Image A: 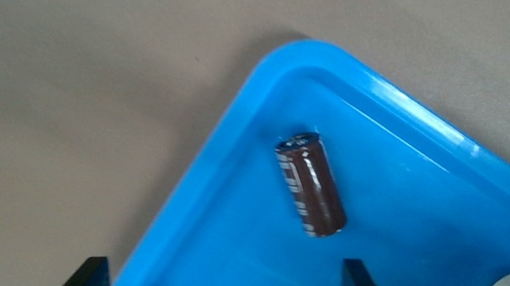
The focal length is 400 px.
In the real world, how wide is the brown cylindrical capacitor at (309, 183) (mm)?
27
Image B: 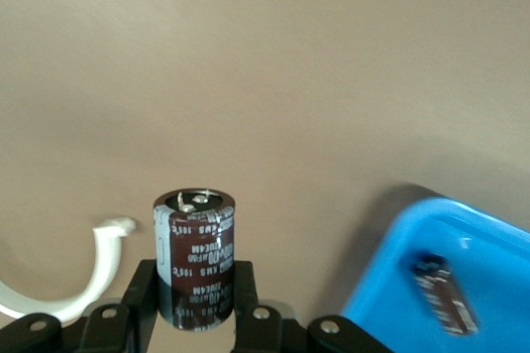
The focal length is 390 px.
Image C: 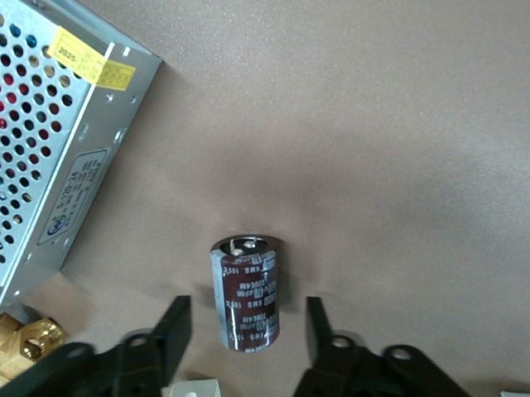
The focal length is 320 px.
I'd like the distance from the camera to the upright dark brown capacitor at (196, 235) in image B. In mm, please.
135
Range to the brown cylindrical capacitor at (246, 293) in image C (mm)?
135
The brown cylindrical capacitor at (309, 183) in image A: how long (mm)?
65
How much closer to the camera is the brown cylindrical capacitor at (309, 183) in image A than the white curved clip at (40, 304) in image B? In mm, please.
159
